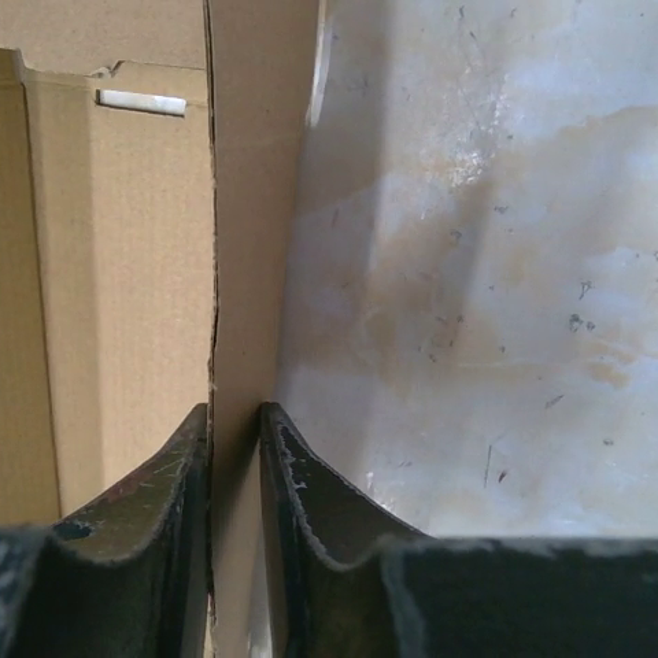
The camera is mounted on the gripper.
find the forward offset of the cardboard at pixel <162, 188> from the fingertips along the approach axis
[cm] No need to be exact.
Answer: 5 cm
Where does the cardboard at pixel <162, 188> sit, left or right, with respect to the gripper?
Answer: Left
